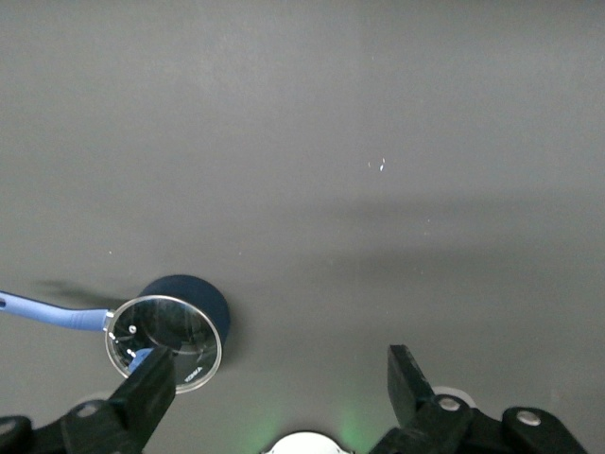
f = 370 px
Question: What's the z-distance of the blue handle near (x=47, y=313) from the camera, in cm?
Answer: I'd say 52.8 cm.

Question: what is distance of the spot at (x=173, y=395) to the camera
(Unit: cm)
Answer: 15.5 cm, roughly.

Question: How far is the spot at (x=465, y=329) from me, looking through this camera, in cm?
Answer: Somewhere near 61.9 cm.

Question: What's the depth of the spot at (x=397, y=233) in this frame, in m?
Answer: Estimated at 0.568 m.

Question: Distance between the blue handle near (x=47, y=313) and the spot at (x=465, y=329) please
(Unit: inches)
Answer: Roughly 25.8 in in a straight line.

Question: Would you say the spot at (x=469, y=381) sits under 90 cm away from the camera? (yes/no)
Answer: yes

